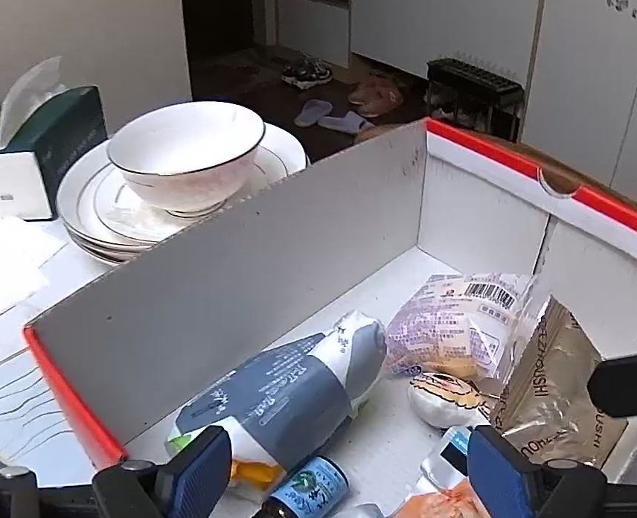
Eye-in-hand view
### What's the extra depth of the green tissue box at (59, 128) beyond the small dark bottle at (290, 511)?
24.0 cm

### What's the extra depth of the spot at (228, 100) beyond the red-edged cardboard box at (223, 292)?
227.9 cm

### What's the extra depth of the purple barcoded bag at (454, 321) beyond the blue-grey packet at (283, 396)?
4.6 cm

### From the camera's point of view, is the spot at (457, 384) more than 20 cm away?
Yep

### depth from camera for the spot at (114, 208)
42.6 cm

### How far off is the spot at (224, 388) from whoever took this picture?
25.6 cm

### What distance is the spot at (306, 210) from the camera at?
32.3 cm

